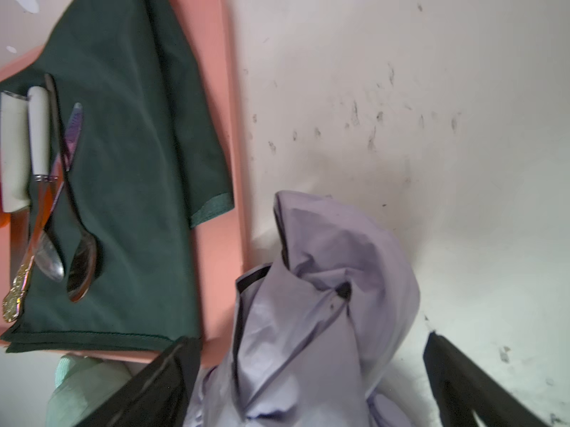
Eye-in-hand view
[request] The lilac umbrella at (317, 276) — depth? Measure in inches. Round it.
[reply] 4
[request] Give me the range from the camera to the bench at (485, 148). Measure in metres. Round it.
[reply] 0.12
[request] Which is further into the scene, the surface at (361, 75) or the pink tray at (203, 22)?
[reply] pink tray at (203, 22)
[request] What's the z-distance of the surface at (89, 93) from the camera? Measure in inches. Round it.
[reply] 9
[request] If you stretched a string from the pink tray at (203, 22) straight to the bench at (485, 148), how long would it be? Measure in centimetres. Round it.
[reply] 21
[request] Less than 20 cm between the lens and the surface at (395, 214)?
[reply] Yes
